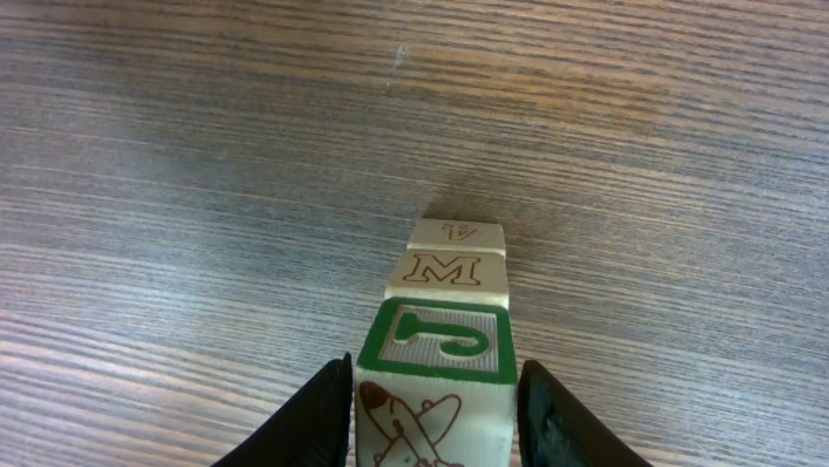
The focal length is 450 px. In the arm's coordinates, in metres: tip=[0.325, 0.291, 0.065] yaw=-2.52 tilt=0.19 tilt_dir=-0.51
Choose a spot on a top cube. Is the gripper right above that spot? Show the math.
Top cube: pixel (437, 234)
Where the gripper would land: (434, 382)
Error right in the picture ≈ -0.004 m
Error up in the picture ≈ 0.017 m
Picture right, in the arm's axes = (cos(yaw), sin(yaw)) = (cos(-2.52), sin(-2.52)) = (-0.813, -0.582)
Picture up, in the arm's axes = (-sin(yaw), cos(yaw)) = (0.582, -0.813)
Move = error right · picture right + error up · picture up = -0.004 · (-0.813, -0.582) + 0.017 · (0.582, -0.813) = (0.013, -0.011) m
Target = tip + move = (0.325, 0.291) + (0.013, -0.011) = (0.338, 0.280) m
Length of the move = √(0.013² + (-0.011)²) = 0.017 m
Lined up (within 0.02 m)? 0.017 < 0.02, so yes
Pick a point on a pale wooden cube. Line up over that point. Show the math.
Pale wooden cube: pixel (434, 371)
Where the gripper would land: (434, 382)
Error right in the picture ≈ 0.001 m
Error up in the picture ≈ 0.012 m
Picture right, in the arm's axes = (cos(yaw), sin(yaw)) = (cos(-2.52), sin(-2.52)) = (-0.813, -0.582)
Picture up, in the arm's axes = (-sin(yaw), cos(yaw)) = (0.582, -0.813)
Move = error right · picture right + error up · picture up = 0.001 · (-0.813, -0.582) + 0.012 · (0.582, -0.813) = (0.006, -0.010) m
Target = tip + move = (0.325, 0.291) + (0.006, -0.010) = (0.331, 0.281) m
Length of the move = √(0.006² + (-0.010)²) = 0.012 m
Lined up to begin with (within 0.02 m)? 0.012 < 0.02, so yes
